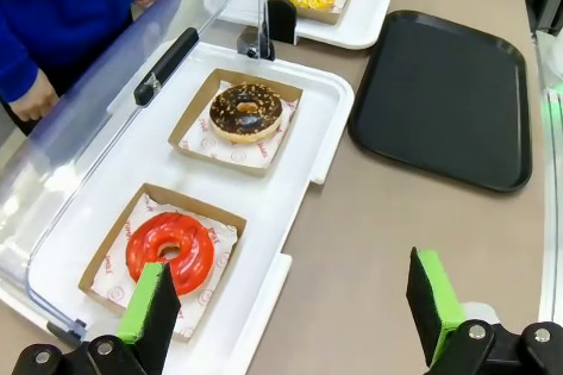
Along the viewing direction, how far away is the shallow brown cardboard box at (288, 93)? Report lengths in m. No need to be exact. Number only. 0.58
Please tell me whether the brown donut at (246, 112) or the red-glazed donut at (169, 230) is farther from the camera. brown donut
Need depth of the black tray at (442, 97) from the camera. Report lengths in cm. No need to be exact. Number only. 61
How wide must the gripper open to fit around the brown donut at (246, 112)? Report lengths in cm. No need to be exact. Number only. 9
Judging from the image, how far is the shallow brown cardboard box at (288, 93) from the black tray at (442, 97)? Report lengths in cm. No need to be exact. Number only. 24
